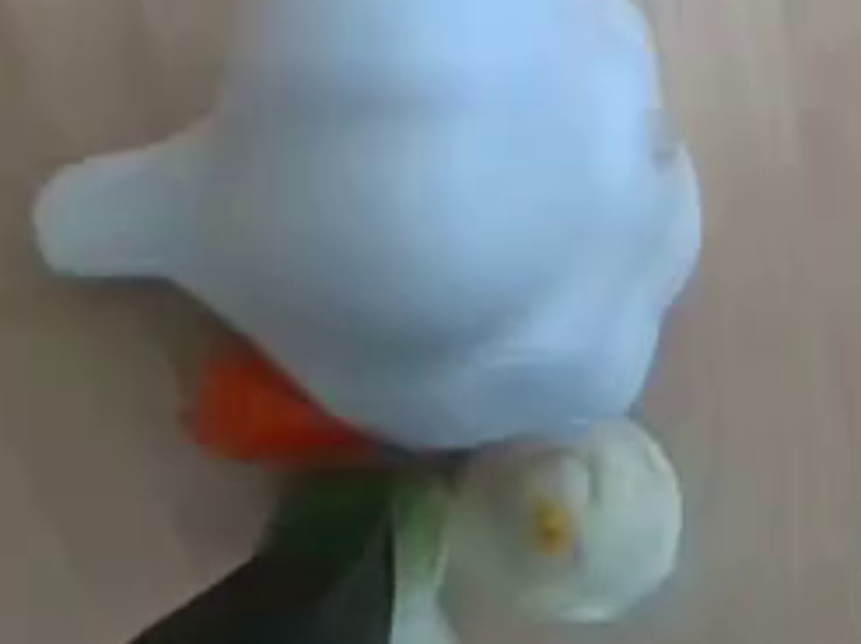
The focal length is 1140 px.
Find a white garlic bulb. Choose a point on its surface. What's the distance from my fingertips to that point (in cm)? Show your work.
Where the fingertips would meet: pixel (651, 543), depth: about 10.9 cm
White garlic bulb: pixel (428, 155), depth: about 9.5 cm
Forward = object depth - fingertip depth = 9.5 - 10.9 = -1.4 cm
Right of the fingertips: about -2.0 cm
Down from the fingertips: about -3.5 cm
Total distance = sqrt(forward^2 + right^2 + down^2) = sqrt((-1.4)^2 + (-2.0)^2 + (-3.5)^2) = 4.3 cm
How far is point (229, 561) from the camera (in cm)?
15.5
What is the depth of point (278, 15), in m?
0.095
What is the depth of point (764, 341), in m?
0.157
